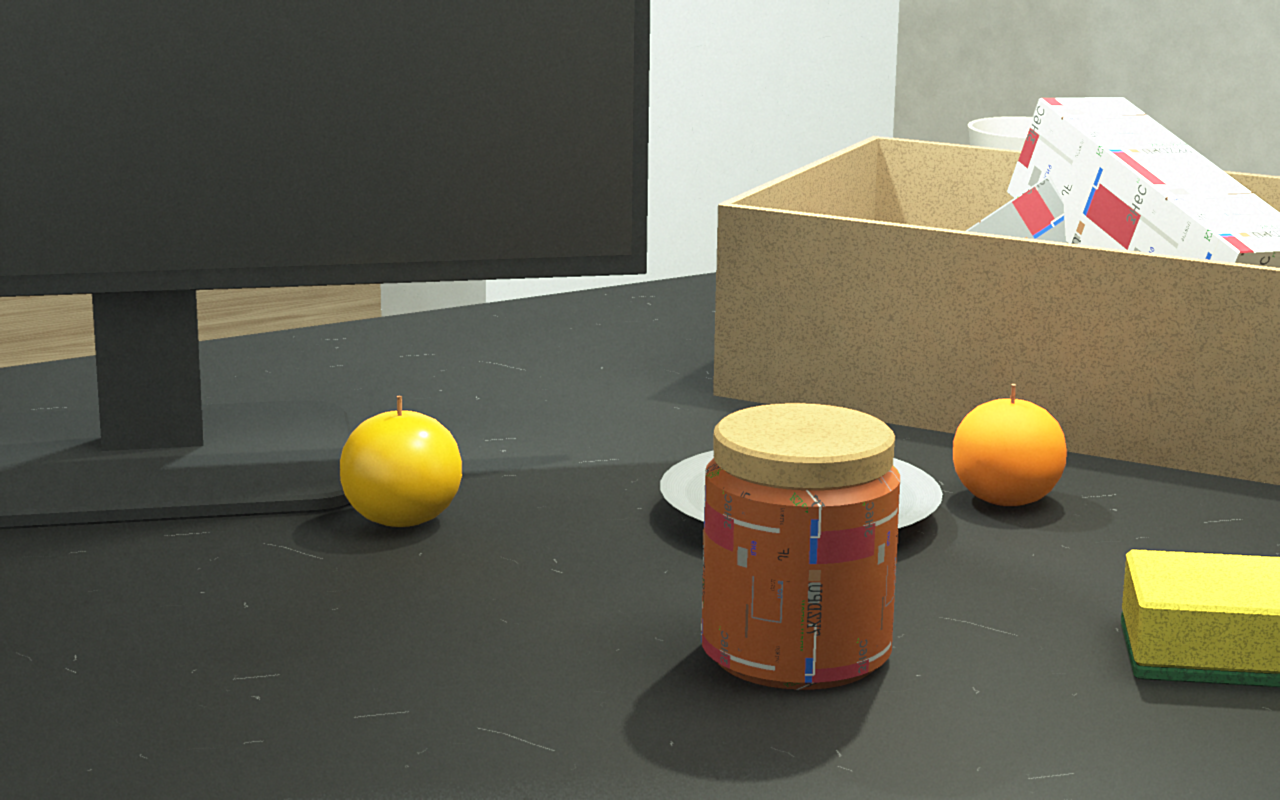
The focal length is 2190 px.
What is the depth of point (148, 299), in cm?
118.4
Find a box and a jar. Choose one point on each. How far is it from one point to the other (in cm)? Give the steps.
Box: pixel (1141, 186), depth ≈ 128.6 cm
Jar: pixel (800, 545), depth ≈ 91.7 cm
Gap in the image plane ≈ 29.4 cm
Depth gap = 128.6 - 91.7 = 36.9 cm
Total distance = √(gap in the image plane² + depth gap²) = √(29.4² + 36.9²) = 47.2 cm
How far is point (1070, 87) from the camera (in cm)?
438.3
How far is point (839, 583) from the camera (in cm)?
92.5
